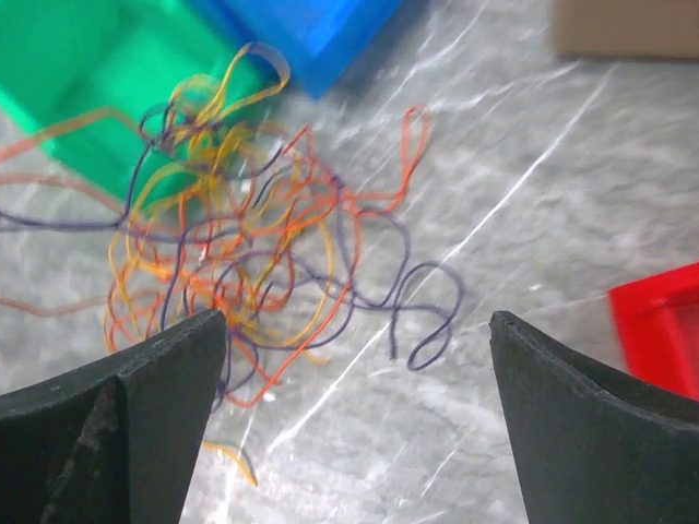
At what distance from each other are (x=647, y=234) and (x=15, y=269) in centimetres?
43.6

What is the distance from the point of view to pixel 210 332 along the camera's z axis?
13.4cm

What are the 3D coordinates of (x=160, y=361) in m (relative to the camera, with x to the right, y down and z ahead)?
(-0.041, 0.021, 0.104)

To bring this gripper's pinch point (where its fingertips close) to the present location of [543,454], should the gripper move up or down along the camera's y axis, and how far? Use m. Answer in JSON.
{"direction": "down", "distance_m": 0.023}

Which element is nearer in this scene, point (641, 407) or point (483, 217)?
point (641, 407)

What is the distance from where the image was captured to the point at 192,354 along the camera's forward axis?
0.401 feet

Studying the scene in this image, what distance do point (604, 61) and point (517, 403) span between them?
265 millimetres

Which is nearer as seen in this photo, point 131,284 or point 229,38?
point 229,38

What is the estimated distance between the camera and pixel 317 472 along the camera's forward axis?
0.275 m

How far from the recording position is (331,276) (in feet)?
0.991

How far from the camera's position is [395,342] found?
0.281 metres

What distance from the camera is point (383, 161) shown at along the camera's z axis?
0.312 meters

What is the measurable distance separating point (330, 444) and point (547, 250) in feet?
0.558

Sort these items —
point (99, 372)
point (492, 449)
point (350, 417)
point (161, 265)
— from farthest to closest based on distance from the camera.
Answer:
point (161, 265) > point (350, 417) > point (492, 449) > point (99, 372)

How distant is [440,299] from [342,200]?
0.302ft

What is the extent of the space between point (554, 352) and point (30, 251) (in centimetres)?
39.3

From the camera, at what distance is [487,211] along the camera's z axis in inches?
11.25

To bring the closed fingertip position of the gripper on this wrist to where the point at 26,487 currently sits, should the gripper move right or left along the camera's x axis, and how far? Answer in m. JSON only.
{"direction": "left", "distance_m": 0.046}

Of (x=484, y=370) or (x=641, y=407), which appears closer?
(x=641, y=407)

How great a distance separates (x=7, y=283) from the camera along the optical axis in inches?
14.48

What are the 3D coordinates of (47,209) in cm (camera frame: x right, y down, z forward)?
(-23.3, -4.1, 37.6)

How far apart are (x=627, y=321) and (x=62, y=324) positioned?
0.360 m

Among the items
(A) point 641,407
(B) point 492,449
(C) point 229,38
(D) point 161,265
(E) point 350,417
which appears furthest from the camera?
(D) point 161,265

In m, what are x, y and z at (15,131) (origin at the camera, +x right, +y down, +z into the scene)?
(-0.277, -0.109, 0.405)

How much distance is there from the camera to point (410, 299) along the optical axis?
28.5cm

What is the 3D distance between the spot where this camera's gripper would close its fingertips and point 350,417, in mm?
148

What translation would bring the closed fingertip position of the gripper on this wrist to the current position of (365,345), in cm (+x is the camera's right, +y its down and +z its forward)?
(0.8, 3.2, 13.6)
